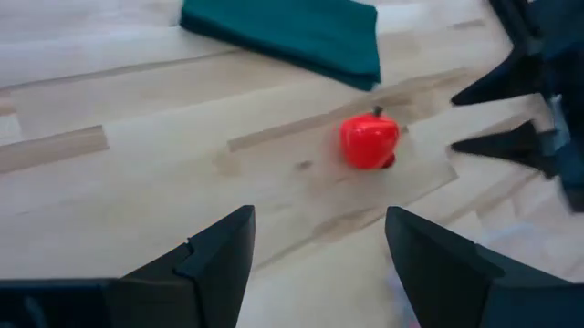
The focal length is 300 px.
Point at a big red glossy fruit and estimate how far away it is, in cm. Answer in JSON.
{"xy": [370, 131], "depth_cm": 28.6}
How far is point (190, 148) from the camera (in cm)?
26.9
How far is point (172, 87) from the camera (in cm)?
27.8
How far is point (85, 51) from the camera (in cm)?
25.9
